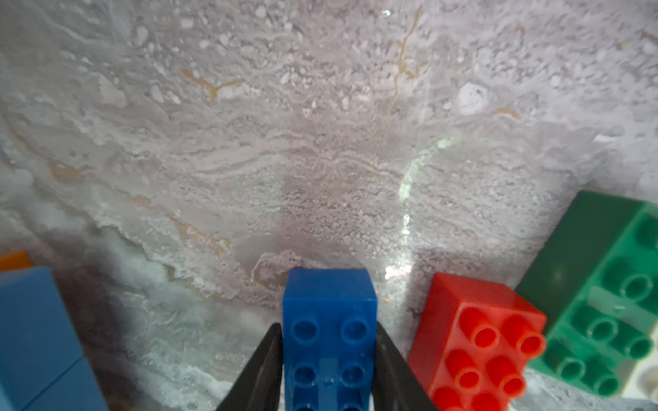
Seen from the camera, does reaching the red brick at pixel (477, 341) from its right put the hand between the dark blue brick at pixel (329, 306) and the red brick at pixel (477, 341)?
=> no
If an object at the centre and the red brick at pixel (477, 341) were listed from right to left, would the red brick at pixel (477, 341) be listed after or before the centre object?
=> before
